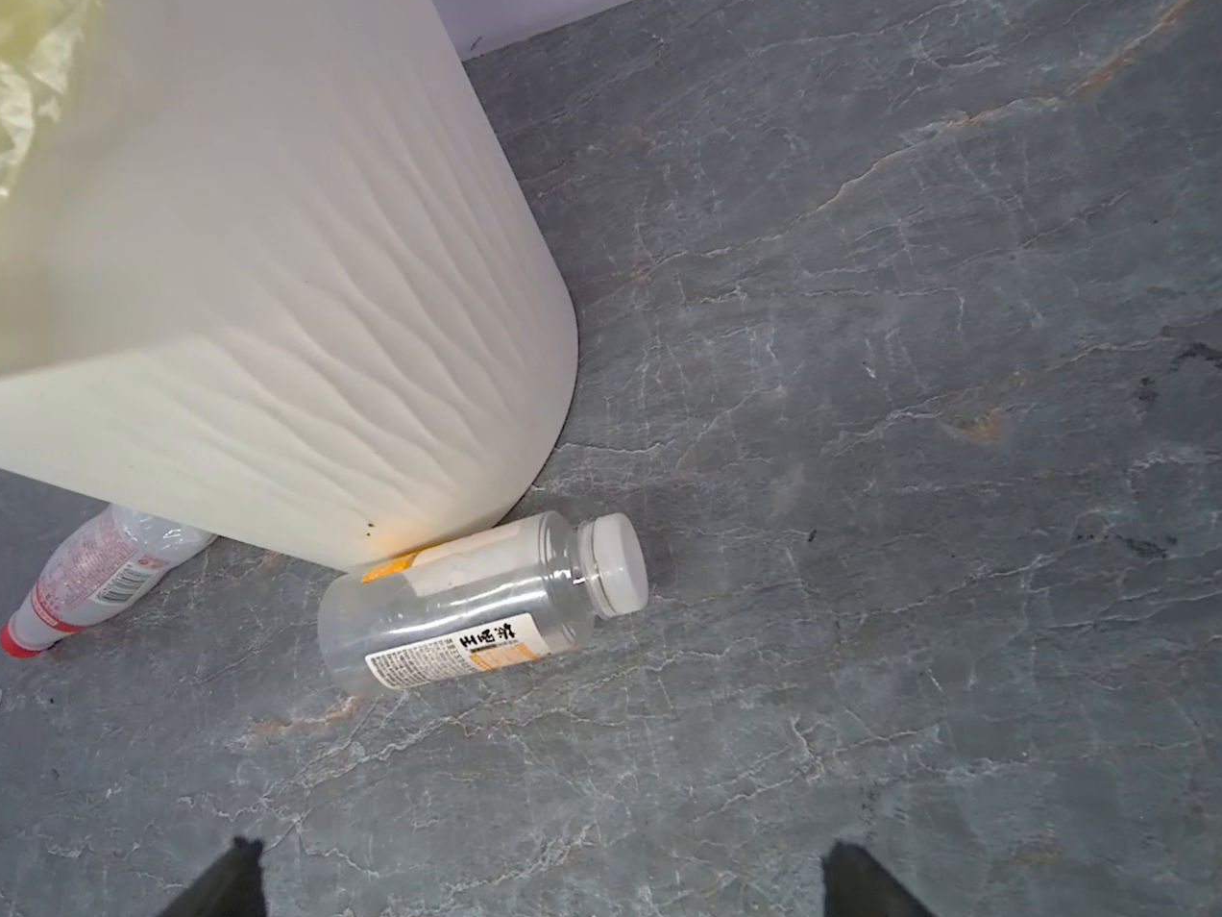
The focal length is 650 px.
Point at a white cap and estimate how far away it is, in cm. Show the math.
Pixel: (612, 564)
Opposite edges: (598, 519), (628, 612)
Size in pixels = sqrt((628 - 598)^2 + (612 - 519)^2) = 98 px
Real size ≈ 3.8 cm
Distance from the camera = focal length * real size / size in pixels = 650 * 3.8 / 98 = 25.2 cm
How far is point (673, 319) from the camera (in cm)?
34.0
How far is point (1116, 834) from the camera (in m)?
0.210
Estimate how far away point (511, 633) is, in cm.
26.9
